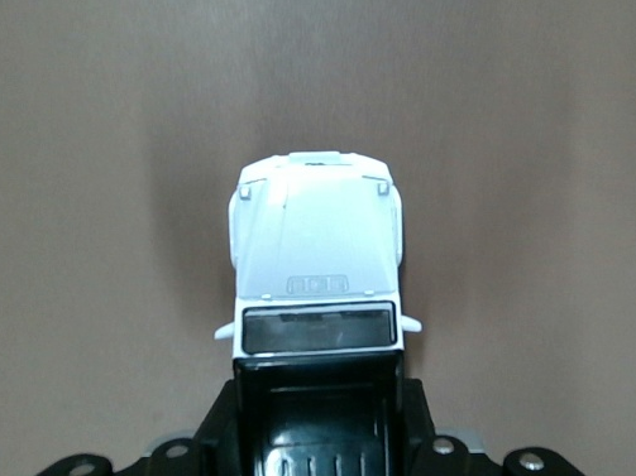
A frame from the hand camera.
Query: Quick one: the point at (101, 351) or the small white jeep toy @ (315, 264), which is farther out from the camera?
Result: The point at (101, 351)
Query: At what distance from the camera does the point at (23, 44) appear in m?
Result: 0.163 m
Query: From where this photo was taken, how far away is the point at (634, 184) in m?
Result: 0.164 m
